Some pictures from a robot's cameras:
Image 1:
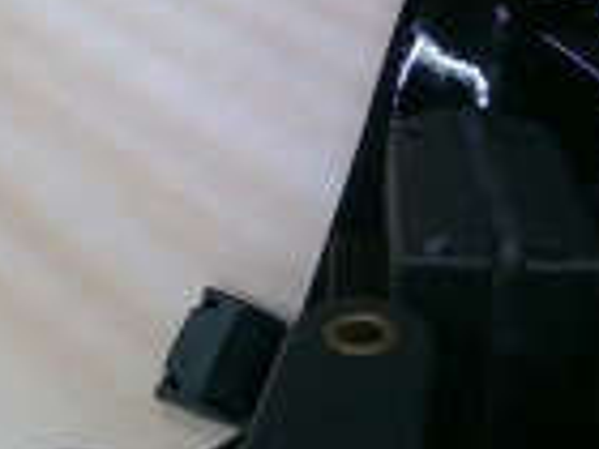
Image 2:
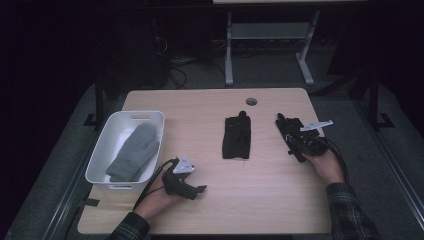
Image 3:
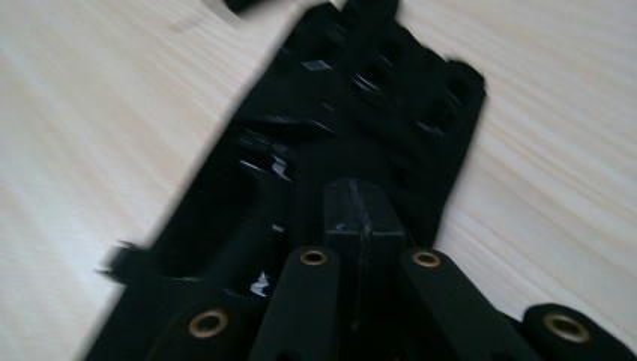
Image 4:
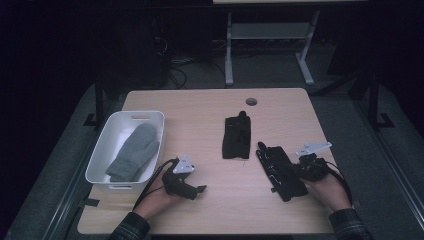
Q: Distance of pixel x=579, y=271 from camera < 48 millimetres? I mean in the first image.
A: no
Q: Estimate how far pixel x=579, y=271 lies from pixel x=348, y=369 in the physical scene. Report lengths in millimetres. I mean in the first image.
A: Around 20 millimetres, point to point.
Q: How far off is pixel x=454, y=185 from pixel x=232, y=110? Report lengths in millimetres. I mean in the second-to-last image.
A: It's about 101 millimetres.
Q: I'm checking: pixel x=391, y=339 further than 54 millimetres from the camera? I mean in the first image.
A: yes
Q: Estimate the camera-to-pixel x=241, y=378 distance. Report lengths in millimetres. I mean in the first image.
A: Roughly 108 millimetres.
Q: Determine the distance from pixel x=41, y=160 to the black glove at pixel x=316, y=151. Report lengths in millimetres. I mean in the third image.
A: 123 millimetres
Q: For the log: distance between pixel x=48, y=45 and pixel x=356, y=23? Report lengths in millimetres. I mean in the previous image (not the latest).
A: Somewhere around 159 millimetres.
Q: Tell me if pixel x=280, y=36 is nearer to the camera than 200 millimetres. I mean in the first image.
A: yes
